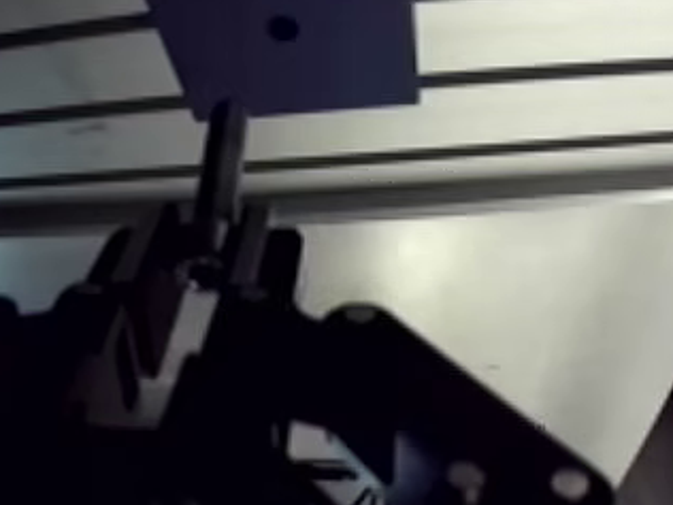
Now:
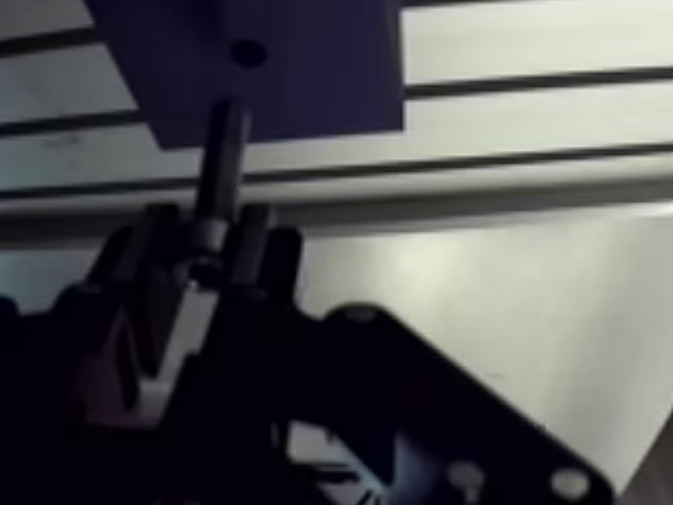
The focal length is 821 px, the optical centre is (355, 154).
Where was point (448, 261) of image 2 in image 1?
[450, 247]
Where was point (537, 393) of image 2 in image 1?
[531, 385]
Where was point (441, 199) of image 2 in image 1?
[445, 187]
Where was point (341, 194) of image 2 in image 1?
[351, 182]
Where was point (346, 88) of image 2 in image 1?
[369, 62]
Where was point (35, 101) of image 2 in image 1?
[64, 88]
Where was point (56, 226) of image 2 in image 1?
[76, 213]
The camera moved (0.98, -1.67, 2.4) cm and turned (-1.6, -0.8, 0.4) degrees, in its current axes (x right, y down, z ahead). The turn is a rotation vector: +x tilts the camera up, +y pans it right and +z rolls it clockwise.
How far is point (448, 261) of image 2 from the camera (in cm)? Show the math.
In image 1: (450, 247)
Lens distortion: small
Without the rotation = (450, 247) rotated by (1.6, 0.8, -0.4) degrees = (462, 223)
Parallax in y = 223 − 261 = -38 px
Pixels from centre = 223 − 154 = 69 px
Depth = (focal length × move down − pixels from centre × move ahead) / parallax = (821 × (-1.67) − 69 × 2.4) / (-38) = (-1371.07 − 165.6) / (-38) = -1536.67 / (-38) = 40.4 cm
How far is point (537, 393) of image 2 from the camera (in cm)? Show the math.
In image 1: (531, 385)
Lens distortion: too large to triangulate
Depth ≈ 55.5 cm
